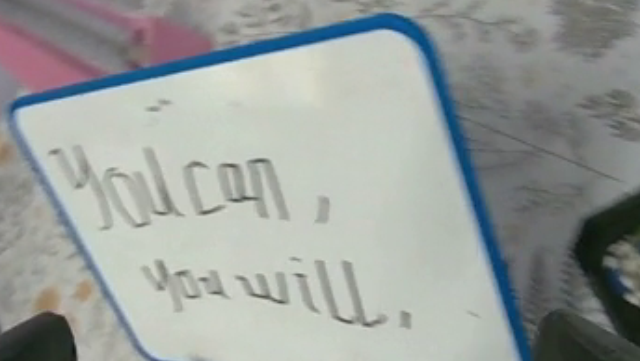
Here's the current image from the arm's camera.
In this image, the depth of pixel <183, 265> is roughly 0.494 m.
Pixel <147, 339> appears at a camera distance of 0.560 m.
In camera coordinates, pixel <250, 257> has a depth of 0.459 m.
The z-distance from the camera to pixel <408, 6> is 0.580 m.
In camera coordinates, pixel <326, 302> has a depth of 0.445 m.
